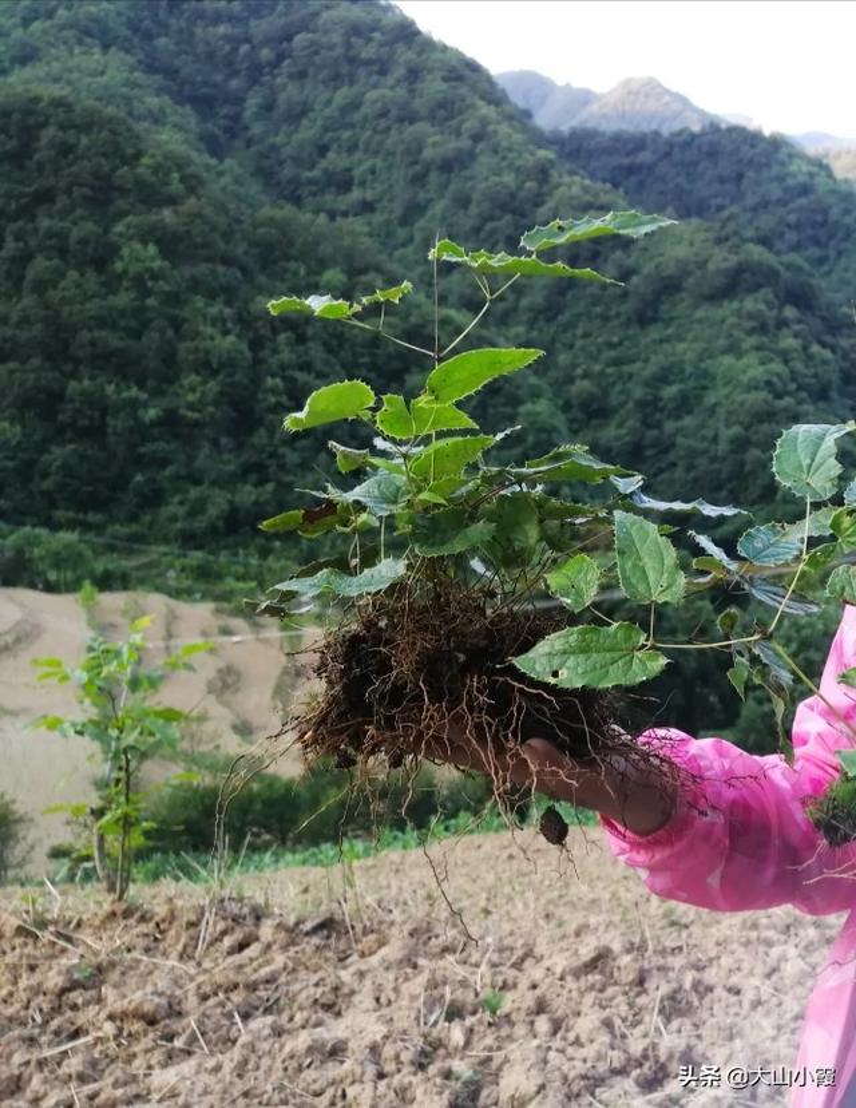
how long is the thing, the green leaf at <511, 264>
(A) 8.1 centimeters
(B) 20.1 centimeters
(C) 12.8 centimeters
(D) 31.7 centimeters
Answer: C
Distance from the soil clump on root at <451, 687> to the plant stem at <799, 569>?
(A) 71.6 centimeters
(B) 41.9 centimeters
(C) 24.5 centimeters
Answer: C
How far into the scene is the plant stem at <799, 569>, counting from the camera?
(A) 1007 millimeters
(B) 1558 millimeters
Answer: A
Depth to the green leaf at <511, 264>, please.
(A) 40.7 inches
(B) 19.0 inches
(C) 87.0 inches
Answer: A
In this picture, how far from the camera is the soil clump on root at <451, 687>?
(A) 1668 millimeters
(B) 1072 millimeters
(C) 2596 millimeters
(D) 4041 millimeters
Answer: B
